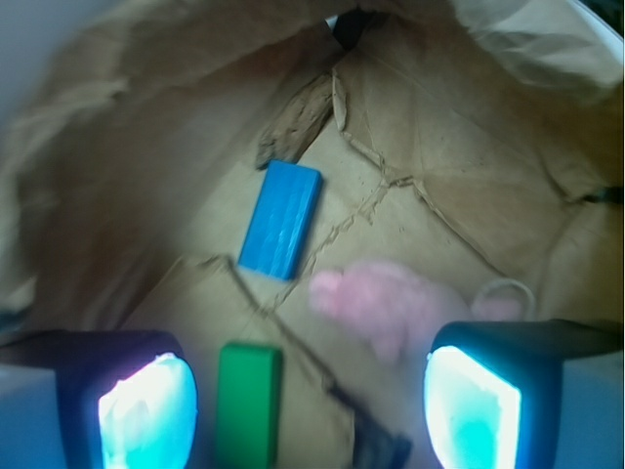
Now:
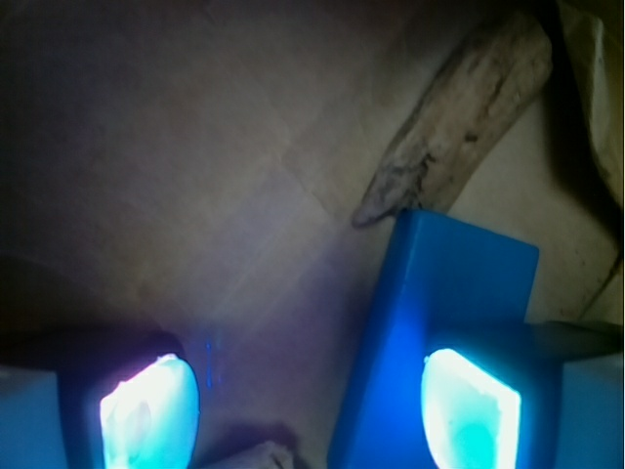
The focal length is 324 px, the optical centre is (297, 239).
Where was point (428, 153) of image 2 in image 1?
[273, 138]
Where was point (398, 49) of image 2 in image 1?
[274, 96]
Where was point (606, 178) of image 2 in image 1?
[350, 140]
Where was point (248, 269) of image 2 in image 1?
[215, 189]
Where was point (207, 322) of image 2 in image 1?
[200, 211]
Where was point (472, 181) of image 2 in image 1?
[309, 149]
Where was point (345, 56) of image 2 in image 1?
[250, 102]
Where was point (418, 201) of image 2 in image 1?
[276, 157]
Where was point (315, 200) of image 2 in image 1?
[242, 161]
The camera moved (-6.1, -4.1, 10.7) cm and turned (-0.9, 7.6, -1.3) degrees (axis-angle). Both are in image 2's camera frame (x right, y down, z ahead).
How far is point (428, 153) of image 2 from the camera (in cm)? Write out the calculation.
In image 1: (273, 138)
Lens distortion: small
Corrected for the turn = (273, 138) rotated by (0.9, -7.6, 1.3) degrees = (231, 129)
Shift in x = 231 − 428 = -197 px
Pixels from centre = 231 − 297 = -66 px
Depth = (focal length × move right − pixels from centre × move ahead) / shift = (324 × (-6.1) − (-66) × 10.7) / (-197) = (-1976.4 − (-706.2)) / (-197) = -1270.2 / (-197) = 6.4 cm
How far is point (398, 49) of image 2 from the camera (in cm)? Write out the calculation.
In image 1: (274, 96)
Lens distortion: too large to triangulate
Depth ≈ 7.7 cm
